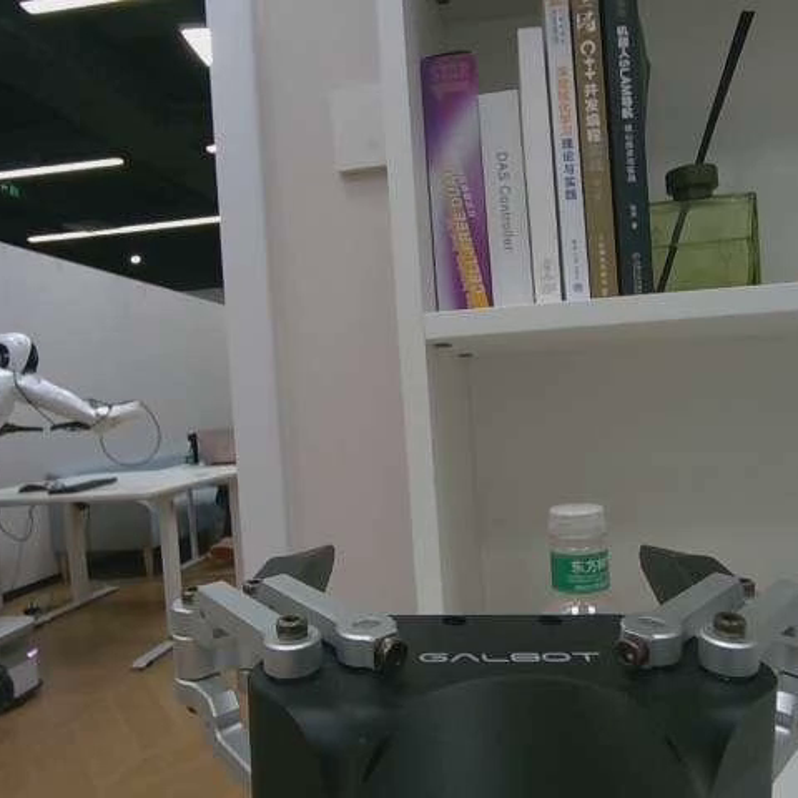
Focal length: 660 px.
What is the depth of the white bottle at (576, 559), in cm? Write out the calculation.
True size ≈ 3.9 cm
Edges: (551, 559), (607, 559)
Size in the image = 607 - 551 = 56 px
Distance = focal length · true size / size in the image = 660 · 3.9 / 56 = 46.0 cm
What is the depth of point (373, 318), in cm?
69.8
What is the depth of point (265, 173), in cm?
71.0
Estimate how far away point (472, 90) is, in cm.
49.1
